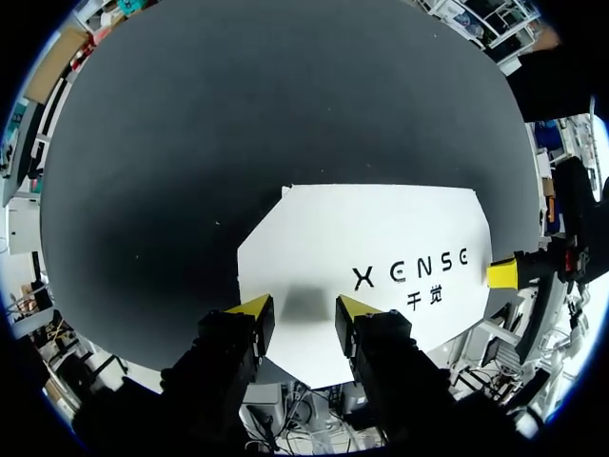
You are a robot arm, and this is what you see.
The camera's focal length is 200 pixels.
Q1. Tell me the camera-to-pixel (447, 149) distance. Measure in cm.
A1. 19.4

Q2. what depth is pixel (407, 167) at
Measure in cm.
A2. 18.6

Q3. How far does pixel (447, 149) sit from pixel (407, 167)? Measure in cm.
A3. 7.9

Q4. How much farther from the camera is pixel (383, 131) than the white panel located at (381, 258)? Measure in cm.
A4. 4.2

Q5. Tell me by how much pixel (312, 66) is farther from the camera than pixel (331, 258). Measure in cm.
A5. 3.8

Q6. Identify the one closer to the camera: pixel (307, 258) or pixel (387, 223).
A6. pixel (307, 258)

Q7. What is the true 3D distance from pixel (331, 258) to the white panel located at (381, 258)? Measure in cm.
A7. 3.9

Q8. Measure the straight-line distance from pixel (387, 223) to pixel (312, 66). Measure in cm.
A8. 18.3

